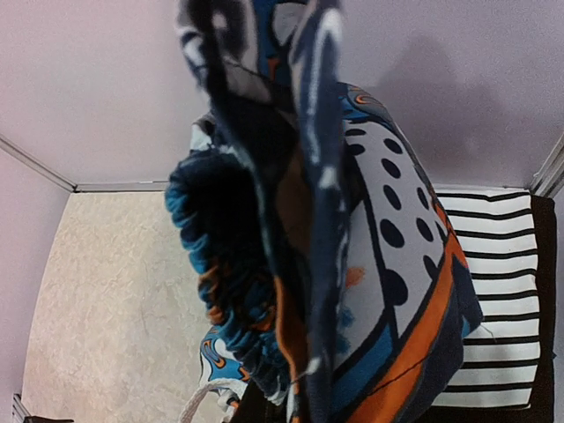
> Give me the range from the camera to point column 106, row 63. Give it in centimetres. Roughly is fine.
It's about 31cm away.
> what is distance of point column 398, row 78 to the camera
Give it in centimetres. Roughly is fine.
That's 27cm.
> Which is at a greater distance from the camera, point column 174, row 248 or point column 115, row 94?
The more distant is point column 174, row 248.
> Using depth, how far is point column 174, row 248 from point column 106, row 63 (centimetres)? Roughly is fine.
approx 35cm
